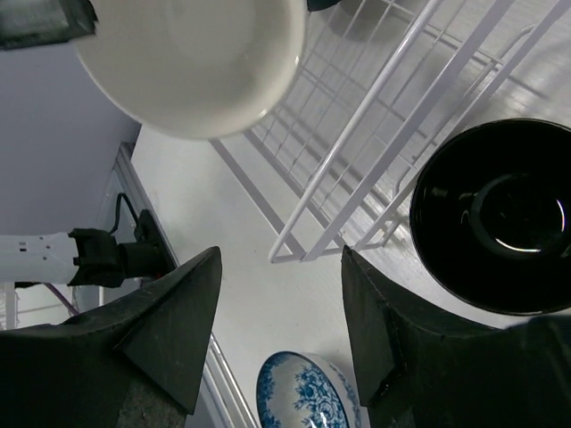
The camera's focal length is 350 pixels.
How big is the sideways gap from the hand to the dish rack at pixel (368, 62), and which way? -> Right: 75 mm
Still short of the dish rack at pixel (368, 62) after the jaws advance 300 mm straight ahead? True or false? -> False
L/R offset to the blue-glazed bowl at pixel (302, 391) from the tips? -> Right: 15 mm
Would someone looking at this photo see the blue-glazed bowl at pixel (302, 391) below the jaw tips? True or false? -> True
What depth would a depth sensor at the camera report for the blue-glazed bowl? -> 373 mm
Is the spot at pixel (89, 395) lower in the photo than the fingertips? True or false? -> True
